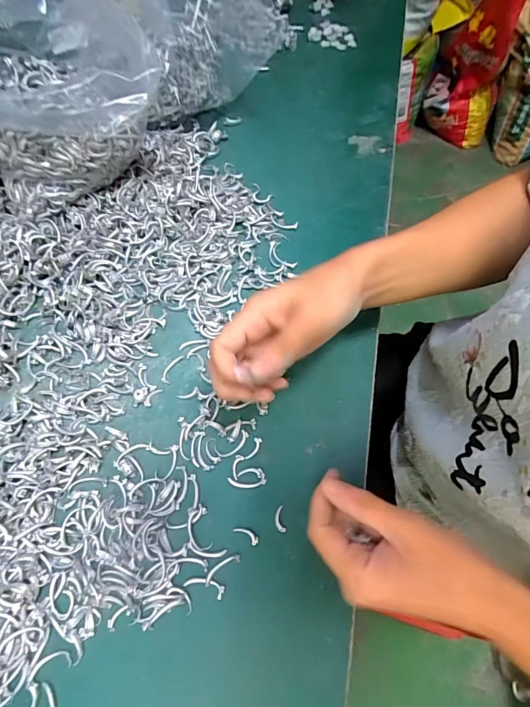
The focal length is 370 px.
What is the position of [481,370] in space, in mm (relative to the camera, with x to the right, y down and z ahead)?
(138, 14, 245)

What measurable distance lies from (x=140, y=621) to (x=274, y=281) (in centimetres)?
30.8

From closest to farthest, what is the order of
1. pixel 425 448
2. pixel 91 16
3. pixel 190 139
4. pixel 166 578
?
pixel 166 578 < pixel 425 448 < pixel 91 16 < pixel 190 139

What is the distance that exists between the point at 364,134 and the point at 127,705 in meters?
0.59

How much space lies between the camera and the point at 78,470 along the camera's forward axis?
0.28 metres

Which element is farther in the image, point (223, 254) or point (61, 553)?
point (223, 254)

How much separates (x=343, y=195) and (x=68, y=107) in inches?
10.94

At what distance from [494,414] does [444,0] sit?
1819 mm

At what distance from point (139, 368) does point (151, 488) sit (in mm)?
106

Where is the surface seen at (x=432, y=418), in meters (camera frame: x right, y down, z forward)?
(0.143, 0.059, 0.322)

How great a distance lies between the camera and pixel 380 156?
46.6cm

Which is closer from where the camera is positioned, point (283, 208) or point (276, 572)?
point (276, 572)

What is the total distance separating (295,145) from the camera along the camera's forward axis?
47.1cm

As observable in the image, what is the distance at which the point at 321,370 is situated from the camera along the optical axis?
1.102ft

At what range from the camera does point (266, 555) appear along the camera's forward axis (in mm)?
261

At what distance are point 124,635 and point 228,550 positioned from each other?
0.09m

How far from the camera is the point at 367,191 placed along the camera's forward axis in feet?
1.44

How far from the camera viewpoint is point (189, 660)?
0.23 metres

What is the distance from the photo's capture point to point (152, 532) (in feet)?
0.86

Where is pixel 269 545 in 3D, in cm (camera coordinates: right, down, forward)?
(0.3, 14.6, 26.4)

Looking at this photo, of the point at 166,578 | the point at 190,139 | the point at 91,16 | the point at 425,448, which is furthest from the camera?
the point at 190,139

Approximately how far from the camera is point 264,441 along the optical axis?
0.30 m

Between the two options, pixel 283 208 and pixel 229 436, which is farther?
pixel 283 208
